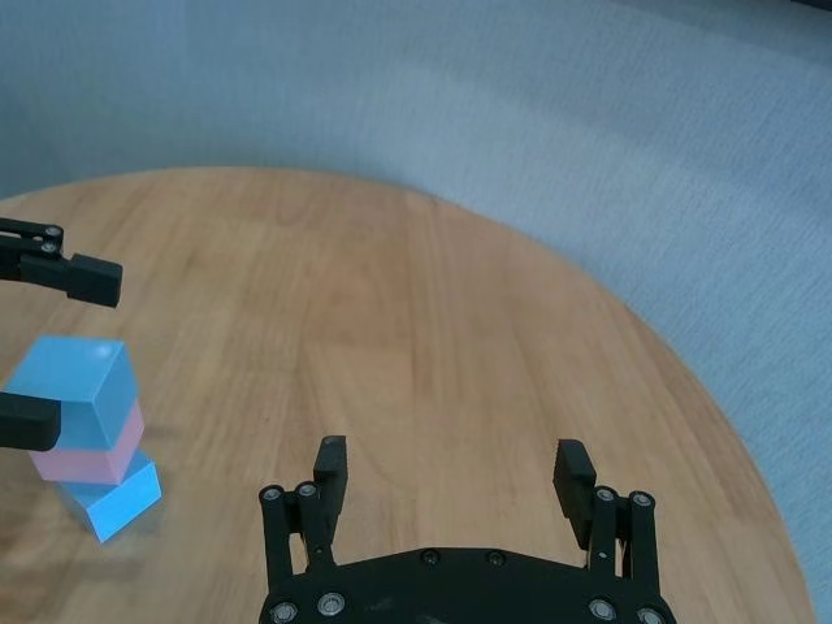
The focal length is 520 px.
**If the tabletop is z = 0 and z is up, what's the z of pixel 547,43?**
Its height is 16.7 cm.

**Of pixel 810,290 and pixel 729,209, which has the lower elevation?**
Pixel 810,290 is lower.

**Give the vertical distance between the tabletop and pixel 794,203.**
Its height is 11.6 cm.

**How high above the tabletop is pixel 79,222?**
Its height is 0.0 cm.

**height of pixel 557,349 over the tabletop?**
Its height is 0.0 cm.

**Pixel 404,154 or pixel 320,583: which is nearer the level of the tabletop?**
Pixel 404,154 is lower.

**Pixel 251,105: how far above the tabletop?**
It's 1.6 cm up.

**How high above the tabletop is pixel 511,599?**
It's 14.1 cm up.

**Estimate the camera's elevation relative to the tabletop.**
The camera is at 24.5 cm.

